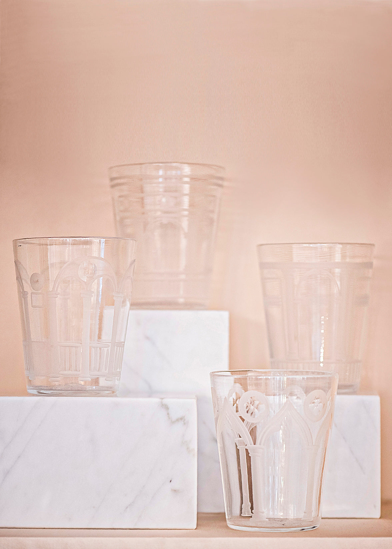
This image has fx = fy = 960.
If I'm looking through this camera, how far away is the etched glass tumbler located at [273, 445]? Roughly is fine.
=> That's 627 millimetres.
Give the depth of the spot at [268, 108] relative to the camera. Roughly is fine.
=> That's 809 millimetres.
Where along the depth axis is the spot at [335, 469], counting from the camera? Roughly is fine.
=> Roughly 702 millimetres from the viewpoint.
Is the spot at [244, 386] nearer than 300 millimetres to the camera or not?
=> no
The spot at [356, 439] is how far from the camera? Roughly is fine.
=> I'd say 706 millimetres.
